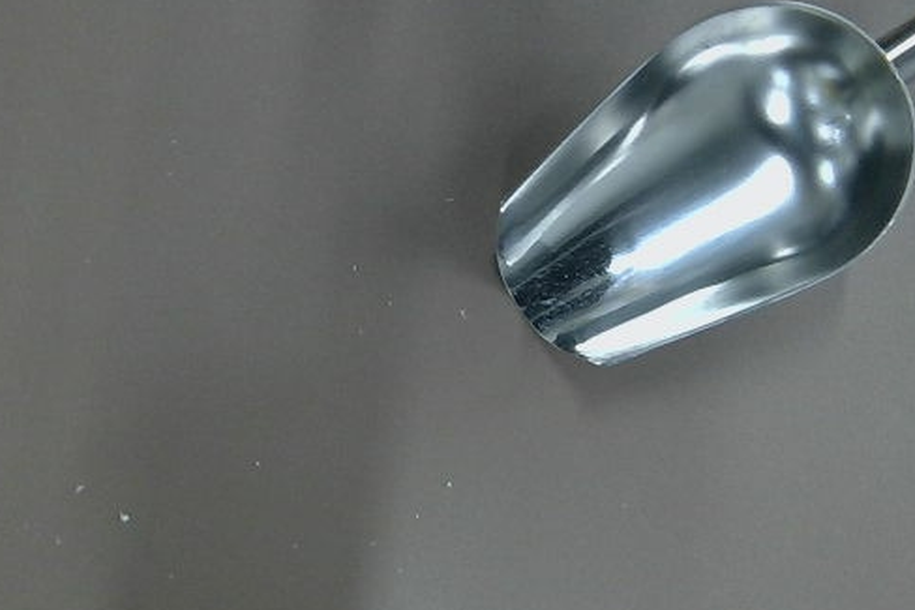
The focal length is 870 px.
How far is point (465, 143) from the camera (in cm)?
32.5
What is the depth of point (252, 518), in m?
0.312
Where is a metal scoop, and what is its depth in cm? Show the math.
Position in the image: (709, 177)
Edges: (756, 5), (857, 256)
Size in pixels = √((857 - 756)² + (256 - 5)²) = 271 px
Actual size ≈ 9.0 cm
Distance = focal length × actual size / size in pixels = 870 × 9.0 / 271 = 28.9 cm
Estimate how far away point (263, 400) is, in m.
0.316
